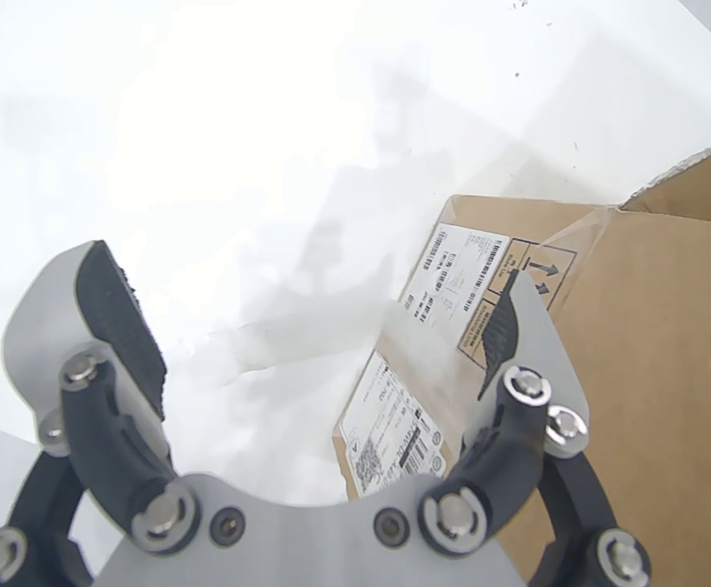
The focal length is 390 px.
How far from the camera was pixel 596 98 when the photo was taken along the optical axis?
0.327 metres

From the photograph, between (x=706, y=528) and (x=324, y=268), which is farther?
(x=324, y=268)

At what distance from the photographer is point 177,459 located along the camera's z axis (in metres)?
0.333

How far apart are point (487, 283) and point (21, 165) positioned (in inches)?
12.72

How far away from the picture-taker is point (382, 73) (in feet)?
0.919

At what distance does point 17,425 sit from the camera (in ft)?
0.950

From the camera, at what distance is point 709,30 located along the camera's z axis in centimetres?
33.8

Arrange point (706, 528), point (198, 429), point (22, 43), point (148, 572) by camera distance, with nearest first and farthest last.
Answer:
point (148, 572) → point (706, 528) → point (22, 43) → point (198, 429)

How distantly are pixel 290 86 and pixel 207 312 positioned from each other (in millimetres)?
186

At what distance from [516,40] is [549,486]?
0.330 m

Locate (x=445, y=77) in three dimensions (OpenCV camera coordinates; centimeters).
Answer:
(7.2, -16.8, 29.2)

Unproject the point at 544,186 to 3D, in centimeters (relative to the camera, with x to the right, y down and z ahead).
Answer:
(16.3, -9.2, 33.9)

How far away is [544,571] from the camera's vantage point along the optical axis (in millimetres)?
83

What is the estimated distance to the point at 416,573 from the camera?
0.197 ft

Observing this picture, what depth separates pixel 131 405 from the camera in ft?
0.267

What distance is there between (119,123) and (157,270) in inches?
4.36

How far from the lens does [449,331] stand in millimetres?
243

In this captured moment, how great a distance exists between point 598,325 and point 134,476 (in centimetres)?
15.8

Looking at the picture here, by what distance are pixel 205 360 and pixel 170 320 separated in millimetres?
44

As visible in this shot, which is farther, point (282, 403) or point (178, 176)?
point (282, 403)

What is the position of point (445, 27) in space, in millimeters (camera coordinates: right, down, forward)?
(71, -204, 281)

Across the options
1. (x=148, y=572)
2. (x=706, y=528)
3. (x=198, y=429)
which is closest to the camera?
(x=148, y=572)
